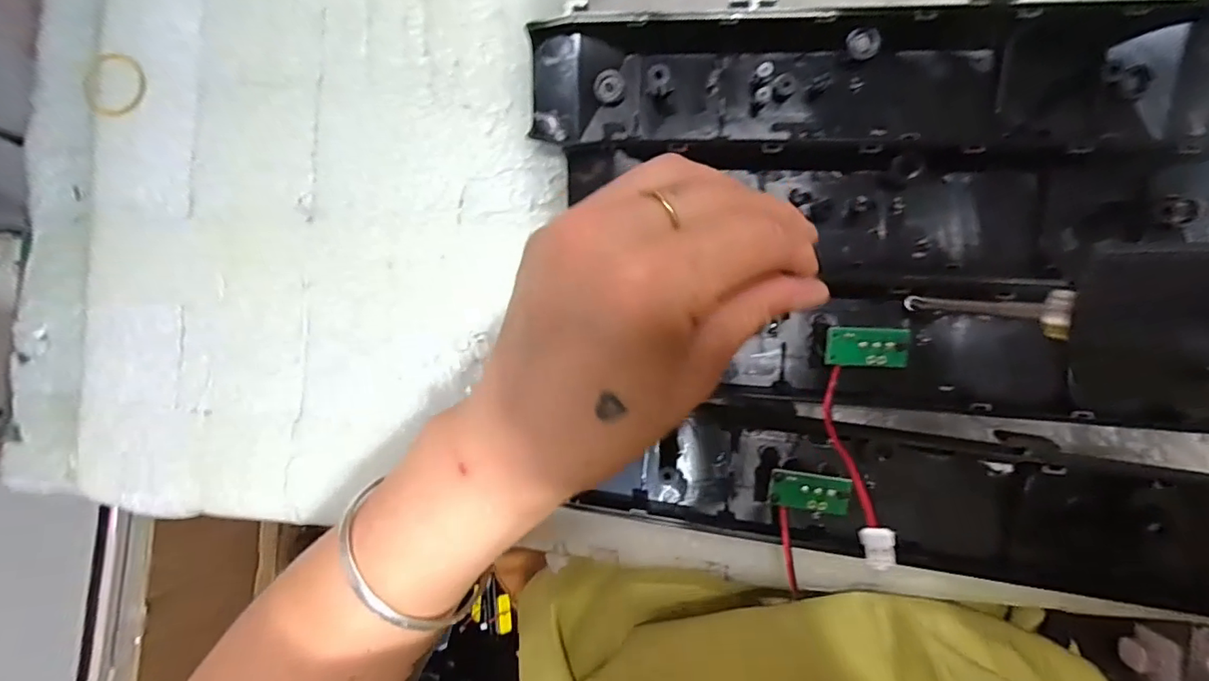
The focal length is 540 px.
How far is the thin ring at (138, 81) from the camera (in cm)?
26.2
